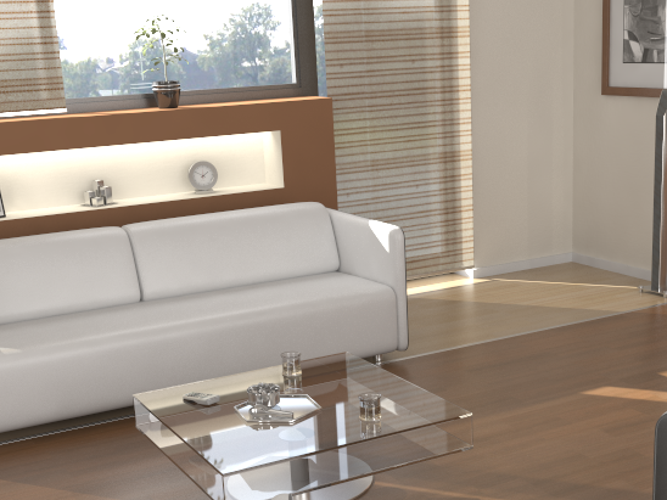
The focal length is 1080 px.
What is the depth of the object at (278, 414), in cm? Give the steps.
Edges: (235, 410), (320, 408)
Actual size: about 29.5 cm
Size in the image = sqrt((320 - 235)^2 + (410 - 408)^2) = 85 px
Distance = focal length * actual size / size in the image = 1080 * 29.5 / 85 = 374.8 cm
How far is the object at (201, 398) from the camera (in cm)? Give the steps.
Edges: (182, 397), (219, 401)
Actual size: about 13.3 cm
Size in the image = sqrt((219 - 182)^2 + (401 - 397)^2) = 37 px
Distance = focal length * actual size / size in the image = 1080 * 13.3 / 37 = 388.2 cm
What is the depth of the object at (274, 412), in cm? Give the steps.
Edges: (249, 412), (293, 413)
Actual size: about 15.2 cm
Size in the image = sqrt((293 - 249)^2 + (413 - 412)^2) = 44 px
Distance = focal length * actual size / size in the image = 1080 * 15.2 / 44 = 373.1 cm
